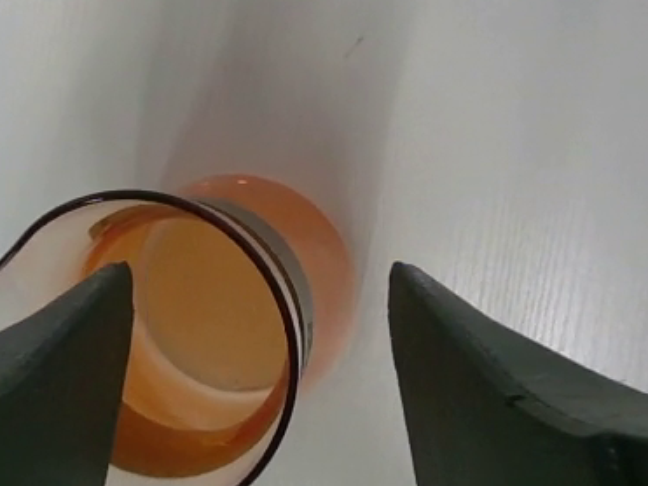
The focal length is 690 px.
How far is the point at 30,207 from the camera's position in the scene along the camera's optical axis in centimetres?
26.9

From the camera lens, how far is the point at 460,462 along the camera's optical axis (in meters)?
0.10

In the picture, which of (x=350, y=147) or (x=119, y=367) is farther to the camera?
(x=350, y=147)

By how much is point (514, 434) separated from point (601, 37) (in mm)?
212

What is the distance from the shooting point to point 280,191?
0.26m

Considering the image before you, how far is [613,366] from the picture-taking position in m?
0.26

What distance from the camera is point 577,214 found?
25.5 cm

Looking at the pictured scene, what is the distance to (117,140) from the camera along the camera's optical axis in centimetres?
26.6

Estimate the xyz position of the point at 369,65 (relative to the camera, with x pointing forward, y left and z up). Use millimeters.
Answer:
(258, -17, 67)

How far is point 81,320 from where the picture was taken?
10.9 cm

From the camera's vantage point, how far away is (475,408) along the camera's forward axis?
0.09 metres

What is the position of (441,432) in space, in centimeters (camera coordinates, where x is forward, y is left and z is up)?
(11.3, -1.8, -3.0)

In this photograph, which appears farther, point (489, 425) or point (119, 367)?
point (119, 367)

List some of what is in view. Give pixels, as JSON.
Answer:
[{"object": "orange glass carafe", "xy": [205, 338]}]

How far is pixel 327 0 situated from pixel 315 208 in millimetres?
80

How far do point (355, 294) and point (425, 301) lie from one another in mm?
140

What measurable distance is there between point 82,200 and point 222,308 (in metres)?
0.07

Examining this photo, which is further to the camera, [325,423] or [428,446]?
[325,423]
